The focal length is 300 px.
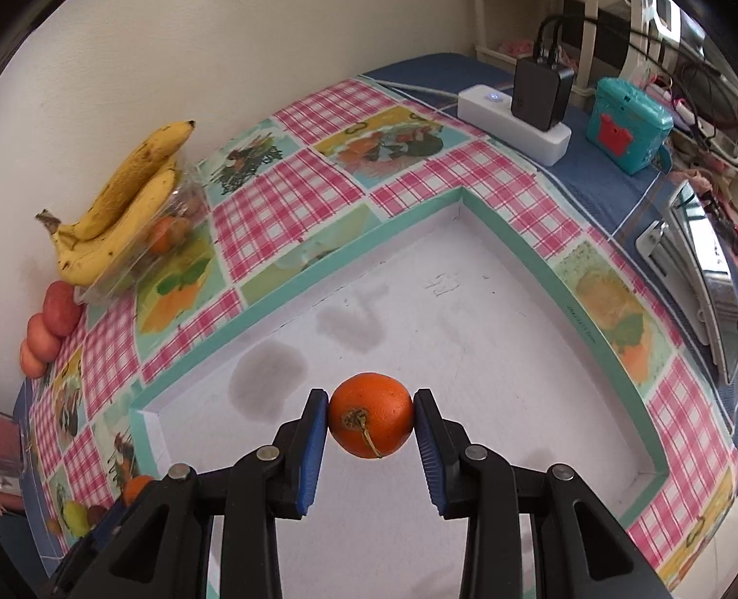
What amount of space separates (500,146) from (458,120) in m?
0.066

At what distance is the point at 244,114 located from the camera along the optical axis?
319 mm

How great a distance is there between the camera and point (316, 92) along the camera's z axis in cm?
33.6

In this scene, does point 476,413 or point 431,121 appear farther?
point 431,121

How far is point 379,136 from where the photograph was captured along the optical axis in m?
0.262

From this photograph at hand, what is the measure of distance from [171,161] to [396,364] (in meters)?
0.294

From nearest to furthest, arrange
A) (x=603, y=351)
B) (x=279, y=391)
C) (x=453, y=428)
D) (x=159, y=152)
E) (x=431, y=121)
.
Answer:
(x=453, y=428), (x=603, y=351), (x=279, y=391), (x=159, y=152), (x=431, y=121)

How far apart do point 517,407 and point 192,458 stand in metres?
0.218

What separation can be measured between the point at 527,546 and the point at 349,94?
46.8 cm

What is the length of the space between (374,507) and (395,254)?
15.7 centimetres

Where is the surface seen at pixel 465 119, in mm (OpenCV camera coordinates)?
(100, -189, 257)

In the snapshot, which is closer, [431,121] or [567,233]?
[567,233]

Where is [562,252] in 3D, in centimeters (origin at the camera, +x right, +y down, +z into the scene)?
(13.8, -3.6, 17.9)

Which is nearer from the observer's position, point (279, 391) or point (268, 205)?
point (279, 391)

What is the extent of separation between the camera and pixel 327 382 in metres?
0.170

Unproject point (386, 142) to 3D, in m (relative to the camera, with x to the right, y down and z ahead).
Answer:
(0.016, -0.148, 0.252)

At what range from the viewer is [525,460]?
0.423ft

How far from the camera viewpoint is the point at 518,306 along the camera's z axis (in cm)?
16.7

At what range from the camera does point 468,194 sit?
175 mm

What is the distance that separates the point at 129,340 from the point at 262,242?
0.168 metres

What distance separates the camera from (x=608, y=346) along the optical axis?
0.389 ft

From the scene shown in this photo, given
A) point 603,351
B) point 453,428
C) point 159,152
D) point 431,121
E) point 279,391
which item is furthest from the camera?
point 431,121

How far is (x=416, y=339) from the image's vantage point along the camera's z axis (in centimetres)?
17.1
